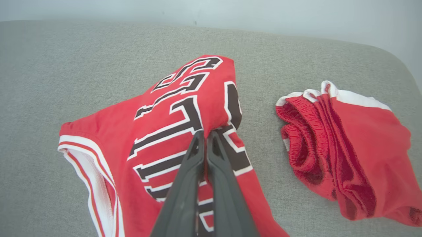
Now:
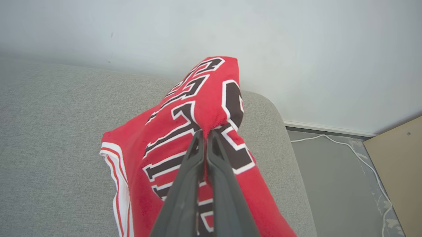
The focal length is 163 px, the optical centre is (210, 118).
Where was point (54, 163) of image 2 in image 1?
hidden
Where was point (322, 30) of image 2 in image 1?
out of view
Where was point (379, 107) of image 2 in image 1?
out of view
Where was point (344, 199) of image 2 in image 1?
out of view
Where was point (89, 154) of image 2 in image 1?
hidden
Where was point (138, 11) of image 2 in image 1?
out of view
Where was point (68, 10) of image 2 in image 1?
out of view
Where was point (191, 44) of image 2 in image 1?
out of view
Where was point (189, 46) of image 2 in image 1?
out of view
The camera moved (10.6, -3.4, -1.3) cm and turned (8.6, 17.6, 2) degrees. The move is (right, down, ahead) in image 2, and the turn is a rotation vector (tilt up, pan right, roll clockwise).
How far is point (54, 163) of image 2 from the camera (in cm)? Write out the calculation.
Match in image 1: hidden, so can't triangulate
Estimated depth ≈ 22.1 cm
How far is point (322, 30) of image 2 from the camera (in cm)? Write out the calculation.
Match in image 1: out of view, so can't triangulate
Estimated depth ≈ 39.5 cm
